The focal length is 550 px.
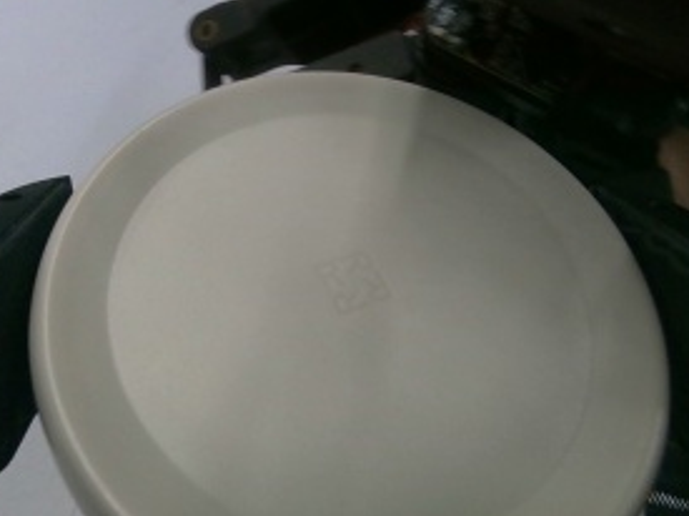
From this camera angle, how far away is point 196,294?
0.069m

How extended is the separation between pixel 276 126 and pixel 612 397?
0.192 ft

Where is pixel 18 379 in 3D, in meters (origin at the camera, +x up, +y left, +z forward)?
(-0.017, 0.044, 0.070)

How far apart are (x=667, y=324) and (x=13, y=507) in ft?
0.676

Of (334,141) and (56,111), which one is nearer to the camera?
(334,141)

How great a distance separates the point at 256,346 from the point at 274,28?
0.095 metres

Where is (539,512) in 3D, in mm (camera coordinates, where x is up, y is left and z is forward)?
(-28, -21, 62)

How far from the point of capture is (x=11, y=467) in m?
0.187

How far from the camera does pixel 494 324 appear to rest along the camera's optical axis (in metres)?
0.073

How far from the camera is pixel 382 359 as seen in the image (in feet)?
0.225

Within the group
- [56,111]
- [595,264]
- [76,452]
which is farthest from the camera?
[56,111]

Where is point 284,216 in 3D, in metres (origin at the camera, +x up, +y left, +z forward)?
(0.006, 0.009, 0.076)

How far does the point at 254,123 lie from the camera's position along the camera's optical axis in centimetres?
8.2

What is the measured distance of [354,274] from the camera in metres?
0.073

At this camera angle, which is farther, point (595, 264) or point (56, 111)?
point (56, 111)

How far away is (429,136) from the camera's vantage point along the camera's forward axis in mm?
85

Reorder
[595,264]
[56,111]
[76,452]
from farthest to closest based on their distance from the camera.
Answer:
[56,111]
[595,264]
[76,452]

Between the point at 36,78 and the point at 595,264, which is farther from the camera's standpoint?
the point at 36,78

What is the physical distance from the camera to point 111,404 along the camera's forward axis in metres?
0.061

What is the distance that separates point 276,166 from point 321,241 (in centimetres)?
1.4

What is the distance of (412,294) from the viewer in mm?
73

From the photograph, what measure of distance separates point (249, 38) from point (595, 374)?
0.108 metres
